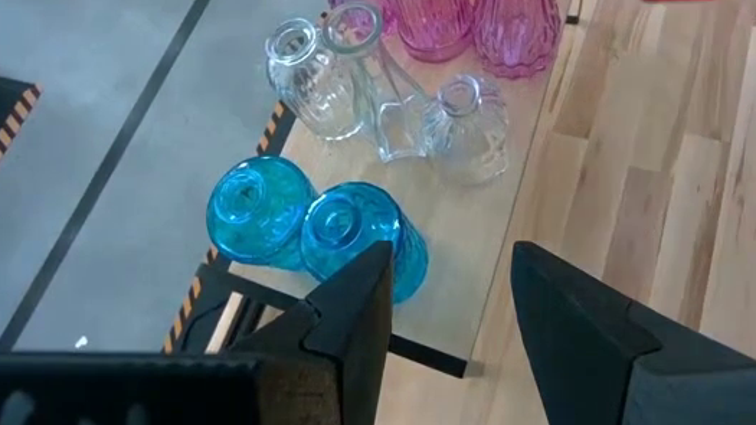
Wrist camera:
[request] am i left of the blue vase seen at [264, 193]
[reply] no
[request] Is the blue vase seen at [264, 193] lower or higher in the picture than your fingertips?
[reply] higher
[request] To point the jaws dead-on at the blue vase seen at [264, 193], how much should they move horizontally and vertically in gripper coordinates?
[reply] 10.1 cm to the left, then 4.6 cm down
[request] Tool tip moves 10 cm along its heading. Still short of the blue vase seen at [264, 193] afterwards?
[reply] yes
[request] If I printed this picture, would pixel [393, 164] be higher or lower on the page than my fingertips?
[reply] higher
